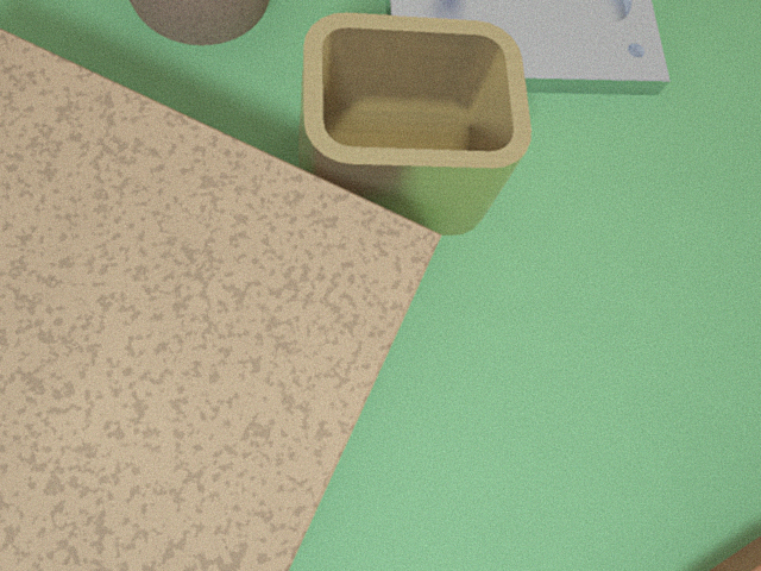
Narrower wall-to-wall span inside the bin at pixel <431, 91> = 45 mm
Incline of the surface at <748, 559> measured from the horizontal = 90 deg
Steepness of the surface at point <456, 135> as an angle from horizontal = 0 deg
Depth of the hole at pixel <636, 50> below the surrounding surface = 3 mm
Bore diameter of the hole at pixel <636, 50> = 7 mm
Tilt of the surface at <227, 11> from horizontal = 81 deg
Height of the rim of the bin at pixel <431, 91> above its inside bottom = 48 mm
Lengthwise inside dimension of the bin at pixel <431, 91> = 62 mm
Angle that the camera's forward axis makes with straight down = 21 deg
